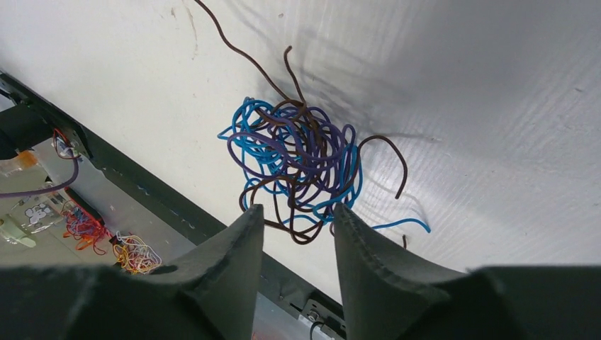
How far is the spot at pixel 485,215 from me, looking through this camera (centimeters)? Number only.
16.0
Is the distance from the camera to the spot at pixel 112,78 smaller than the distance from the camera to the spot at pixel 240,244? (yes/no)
no
Which is nearer to us in this shot, the spot at pixel 300,269 or the spot at pixel 19,110?
spot at pixel 300,269
Camera distance of the spot at pixel 165,103 (centimeters)? Number only.
26.6
How far away does the spot at pixel 448,285 sit from the point where this was shot (centimeters)? Number only.
3.9
Roughly how far is the spot at pixel 112,78 from the spot at pixel 165,103 in the actual scene (centimeters)? Number only.
7.6
